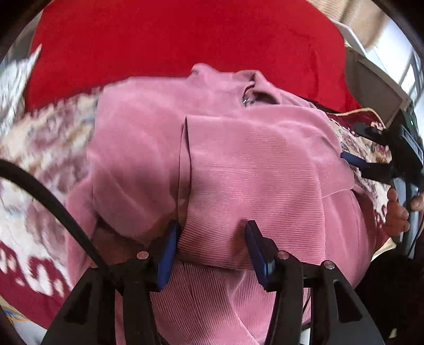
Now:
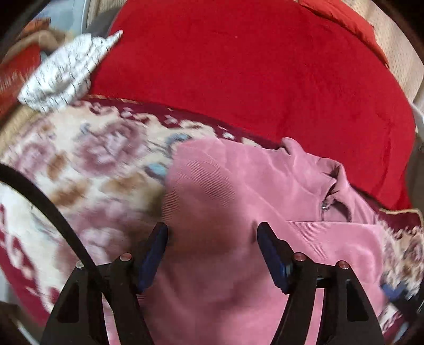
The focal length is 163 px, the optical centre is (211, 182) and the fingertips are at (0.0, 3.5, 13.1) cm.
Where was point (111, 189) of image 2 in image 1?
[58, 150]
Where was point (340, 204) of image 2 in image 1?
[263, 95]
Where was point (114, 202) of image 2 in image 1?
[61, 155]
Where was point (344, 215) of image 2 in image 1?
[271, 103]
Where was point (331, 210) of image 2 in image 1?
[255, 104]
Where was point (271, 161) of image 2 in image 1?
[184, 84]
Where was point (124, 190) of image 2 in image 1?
[67, 144]
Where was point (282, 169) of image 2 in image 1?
[196, 87]
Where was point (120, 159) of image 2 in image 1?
[61, 132]
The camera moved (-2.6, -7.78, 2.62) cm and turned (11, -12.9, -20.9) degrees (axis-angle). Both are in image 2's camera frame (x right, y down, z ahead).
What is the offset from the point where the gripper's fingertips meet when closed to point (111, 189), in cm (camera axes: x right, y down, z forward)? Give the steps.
Match in image 1: (58, 150)
Lens distortion: too large to triangulate
Depth: about 15.4 cm
Right of the camera: about -10.9 cm
Down from the camera: about 0.8 cm
Offset = (right, down, depth) - fingertips = (-10.9, 0.8, 15.4) - (0.0, 3.5, 13.1) = (-10.9, -2.7, 2.3) cm
Is that point where the fingertips would close? no
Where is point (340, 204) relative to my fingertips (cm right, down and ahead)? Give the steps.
Match in image 1: (263, 95)
Lens distortion: too large to triangulate
Depth: about 19.3 cm
Right of the camera: about 20.1 cm
Down from the camera: about 3.3 cm
Offset = (right, down, depth) - fingertips = (20.1, 3.3, 19.3) - (0.0, 3.5, 13.1) = (20.1, -0.2, 6.2) cm
Is that point where the fingertips would close? no
